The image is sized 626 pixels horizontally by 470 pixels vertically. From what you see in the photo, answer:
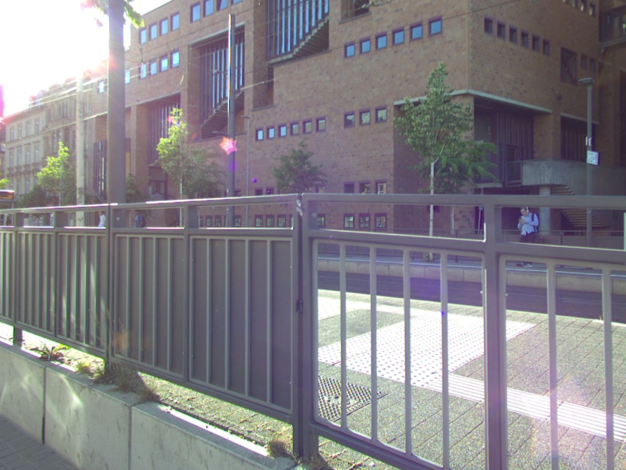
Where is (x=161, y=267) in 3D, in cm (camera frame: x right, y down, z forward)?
(-482, 101, 1614)

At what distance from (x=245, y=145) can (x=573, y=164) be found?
22.6 m

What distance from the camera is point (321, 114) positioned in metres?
33.8

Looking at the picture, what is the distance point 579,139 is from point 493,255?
27.8 metres

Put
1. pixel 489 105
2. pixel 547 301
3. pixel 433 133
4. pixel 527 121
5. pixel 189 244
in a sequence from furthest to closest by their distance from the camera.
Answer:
pixel 527 121 → pixel 489 105 → pixel 189 244 → pixel 433 133 → pixel 547 301

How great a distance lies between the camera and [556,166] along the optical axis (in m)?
29.4

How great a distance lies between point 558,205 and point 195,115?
97.7 feet

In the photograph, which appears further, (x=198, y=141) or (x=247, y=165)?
(x=198, y=141)

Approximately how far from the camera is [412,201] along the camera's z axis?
3208cm

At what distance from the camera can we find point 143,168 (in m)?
50.0

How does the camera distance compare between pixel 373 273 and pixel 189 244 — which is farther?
pixel 189 244

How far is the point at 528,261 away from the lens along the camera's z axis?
13.5 m

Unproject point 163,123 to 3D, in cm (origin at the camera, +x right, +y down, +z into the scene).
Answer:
(-1440, -1050, 4828)

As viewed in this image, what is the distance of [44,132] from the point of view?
204ft

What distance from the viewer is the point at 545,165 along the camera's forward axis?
2930 centimetres

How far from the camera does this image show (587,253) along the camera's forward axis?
42.5ft

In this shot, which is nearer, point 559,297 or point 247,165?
point 559,297

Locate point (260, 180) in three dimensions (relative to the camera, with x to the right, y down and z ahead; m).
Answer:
(-3.94, -4.00, 37.81)

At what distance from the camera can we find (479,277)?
1158cm

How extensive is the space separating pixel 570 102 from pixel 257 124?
21.7 meters

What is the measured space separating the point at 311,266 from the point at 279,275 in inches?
48.6

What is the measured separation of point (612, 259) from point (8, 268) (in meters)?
13.1

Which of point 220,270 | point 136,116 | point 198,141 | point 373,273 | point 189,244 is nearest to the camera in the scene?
point 373,273
